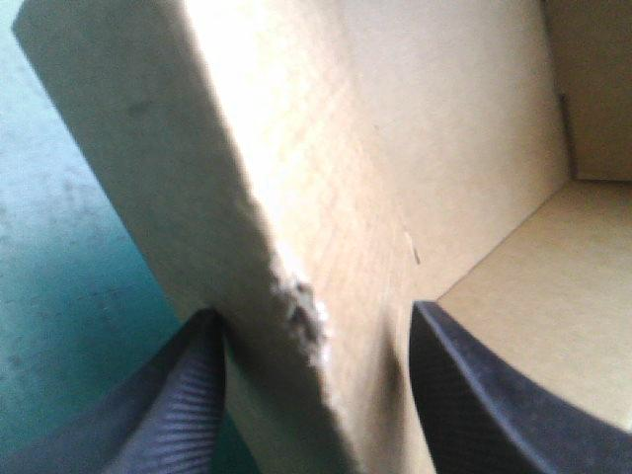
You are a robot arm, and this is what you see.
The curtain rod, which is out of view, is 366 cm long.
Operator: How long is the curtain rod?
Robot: 366 cm
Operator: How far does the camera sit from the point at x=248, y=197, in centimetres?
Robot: 8.8 centimeters
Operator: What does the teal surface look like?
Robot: mottled with pale specks
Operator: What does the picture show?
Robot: A close-up of a gripper's two dark fingers on either side of a brown cardboard box's wall, with a speckled teal surface beside it.
